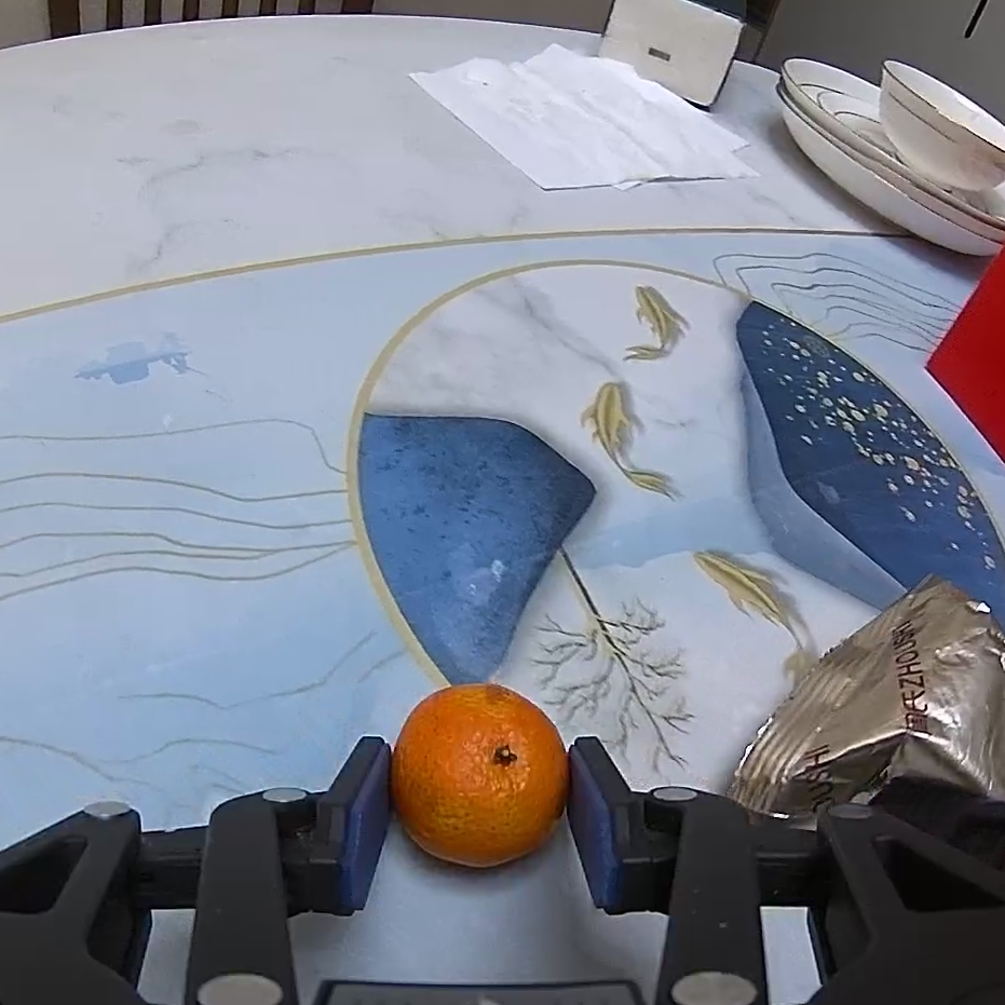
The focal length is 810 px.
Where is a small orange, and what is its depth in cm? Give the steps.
Position in the image: (479, 776)
Edges: (479, 684), (479, 869)
Span in the image = 869 - 684 = 185 px
Physical span ~ 3.5 cm
Distance = focal length * physical span / span in the image = 810 * 3.5 / 185 = 15.3 cm
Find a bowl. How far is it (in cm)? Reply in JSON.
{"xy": [920, 148], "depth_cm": 39.9}
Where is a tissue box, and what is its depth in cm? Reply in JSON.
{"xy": [677, 35], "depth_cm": 44.2}
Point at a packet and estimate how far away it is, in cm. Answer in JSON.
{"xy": [909, 709], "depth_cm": 16.3}
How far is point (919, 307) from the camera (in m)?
0.38
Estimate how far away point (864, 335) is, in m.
0.34
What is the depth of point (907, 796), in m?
0.16
